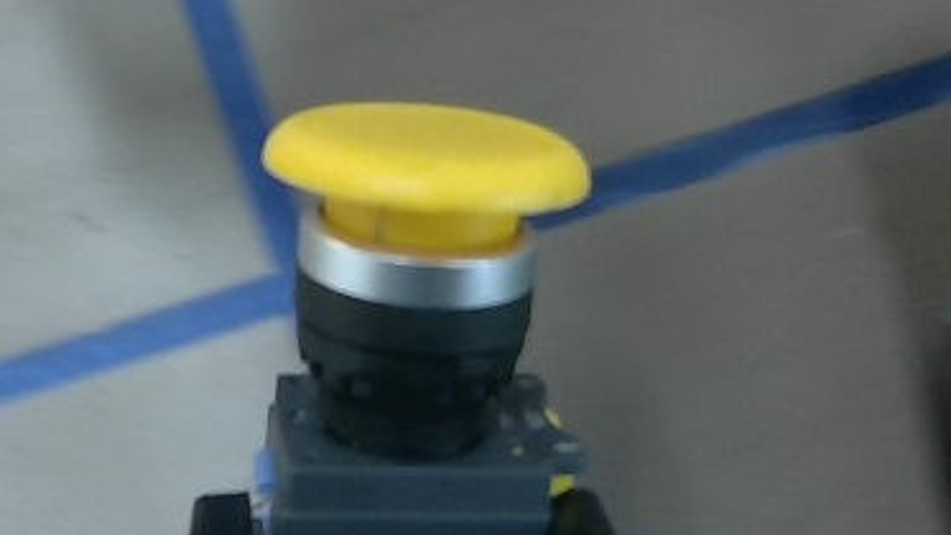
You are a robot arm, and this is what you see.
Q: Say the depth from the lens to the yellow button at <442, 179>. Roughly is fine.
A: 13 centimetres
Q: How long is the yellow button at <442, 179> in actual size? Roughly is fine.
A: 4 centimetres
